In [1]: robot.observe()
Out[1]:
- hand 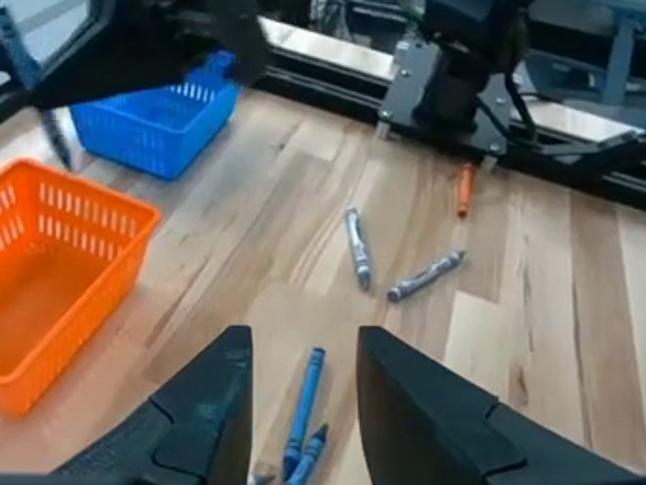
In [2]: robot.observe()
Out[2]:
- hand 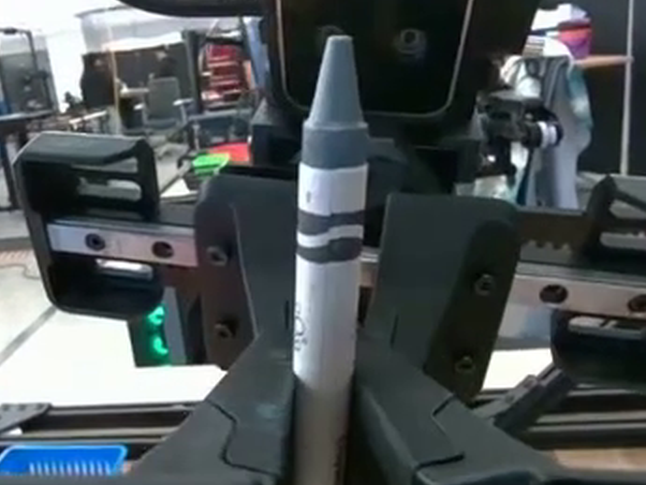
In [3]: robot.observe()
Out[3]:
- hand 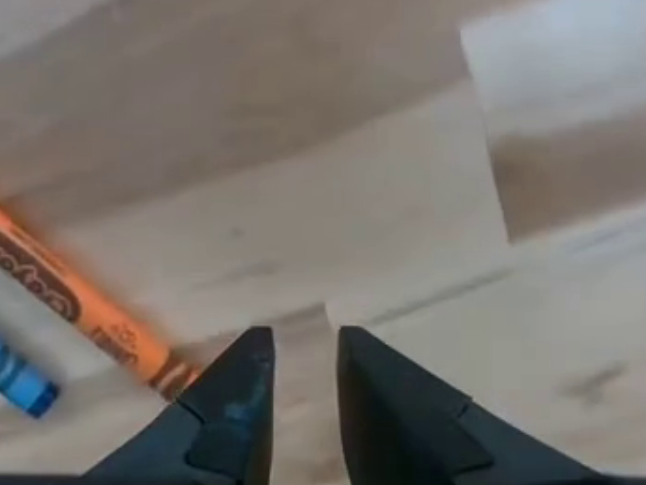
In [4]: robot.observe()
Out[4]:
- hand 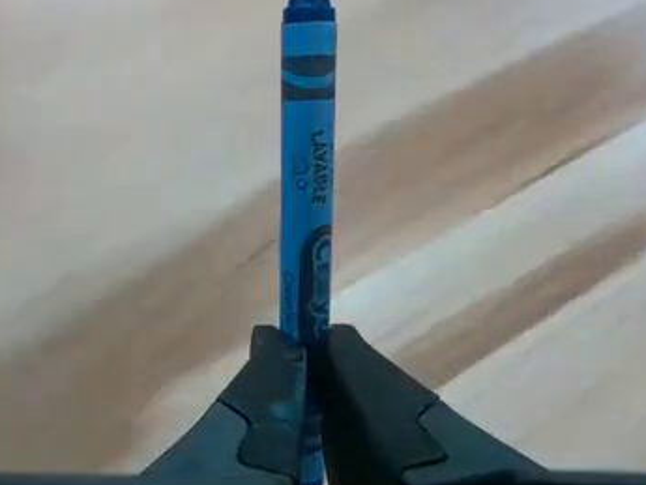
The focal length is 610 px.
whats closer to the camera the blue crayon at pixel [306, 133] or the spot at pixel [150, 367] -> blue crayon at pixel [306, 133]
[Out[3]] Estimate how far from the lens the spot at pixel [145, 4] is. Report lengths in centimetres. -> 10.9
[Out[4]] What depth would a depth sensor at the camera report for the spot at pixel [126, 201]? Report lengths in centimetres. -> 18.4
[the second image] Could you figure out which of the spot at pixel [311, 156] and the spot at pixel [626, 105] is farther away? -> spot at pixel [626, 105]
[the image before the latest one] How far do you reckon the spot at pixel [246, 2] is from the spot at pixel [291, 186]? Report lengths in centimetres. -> 3.5
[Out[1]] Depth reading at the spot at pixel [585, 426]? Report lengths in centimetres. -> 39.9
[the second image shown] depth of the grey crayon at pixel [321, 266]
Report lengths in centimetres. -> 8.0
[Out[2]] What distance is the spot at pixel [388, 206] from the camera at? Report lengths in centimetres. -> 13.4
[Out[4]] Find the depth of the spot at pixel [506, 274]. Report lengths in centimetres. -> 22.3
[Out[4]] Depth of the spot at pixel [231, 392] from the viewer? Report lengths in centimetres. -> 7.6
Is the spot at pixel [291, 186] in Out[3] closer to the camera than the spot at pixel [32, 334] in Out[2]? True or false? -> True.
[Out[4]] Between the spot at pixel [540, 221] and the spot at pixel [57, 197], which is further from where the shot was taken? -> spot at pixel [540, 221]
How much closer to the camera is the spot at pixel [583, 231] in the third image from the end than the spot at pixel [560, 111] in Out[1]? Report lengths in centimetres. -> 58.5
